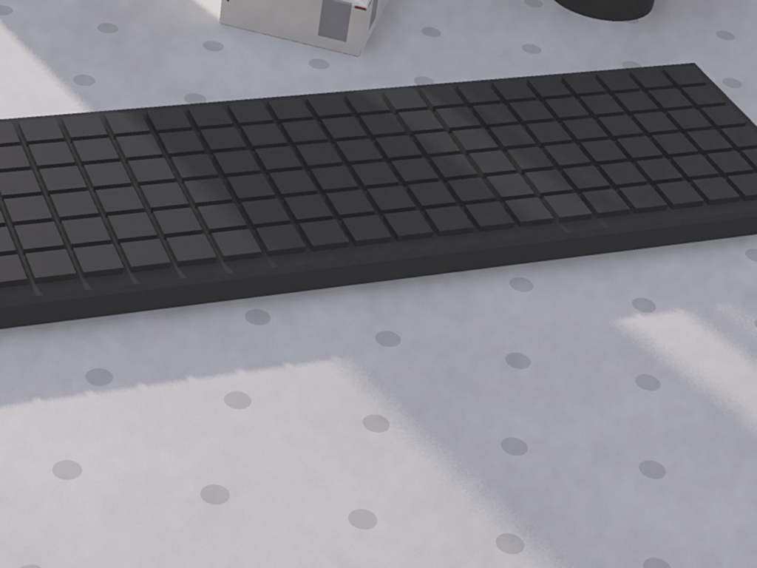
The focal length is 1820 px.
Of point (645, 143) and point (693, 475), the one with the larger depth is point (645, 143).
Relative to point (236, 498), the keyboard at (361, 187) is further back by 14.6 centimetres.
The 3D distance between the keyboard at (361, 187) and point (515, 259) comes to 7.3 centimetres.
